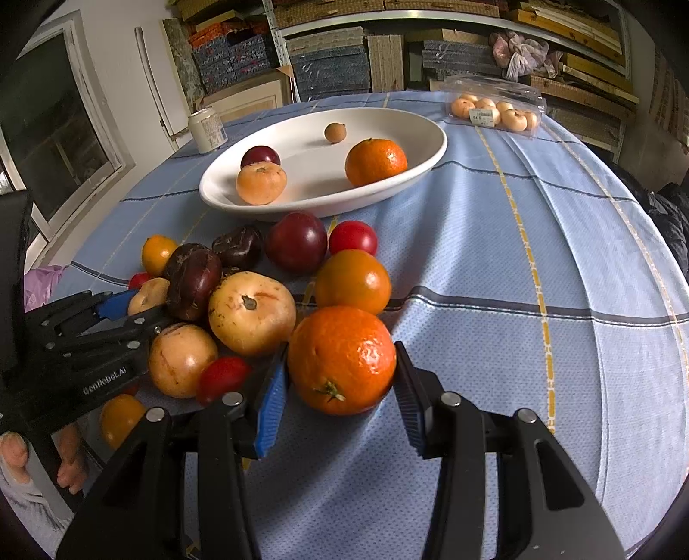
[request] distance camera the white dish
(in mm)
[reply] ~236 millimetres
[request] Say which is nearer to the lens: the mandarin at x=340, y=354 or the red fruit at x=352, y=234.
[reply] the mandarin
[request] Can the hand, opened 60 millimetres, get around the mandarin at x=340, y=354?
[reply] yes
